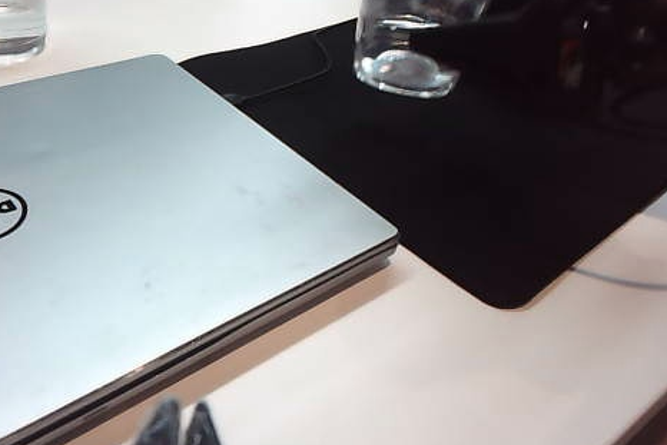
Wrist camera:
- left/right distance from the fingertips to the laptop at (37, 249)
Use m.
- Left: 0.084 m
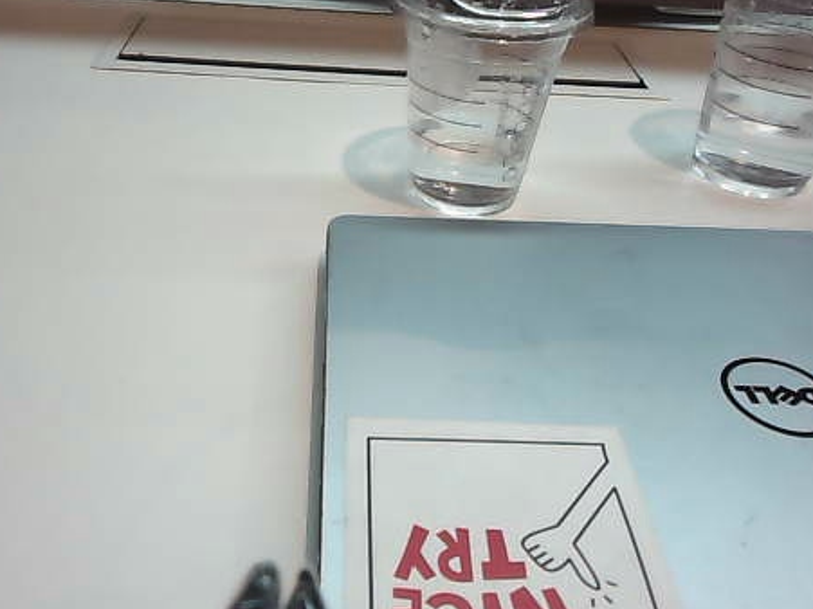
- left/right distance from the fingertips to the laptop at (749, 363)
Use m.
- Right: 0.151 m
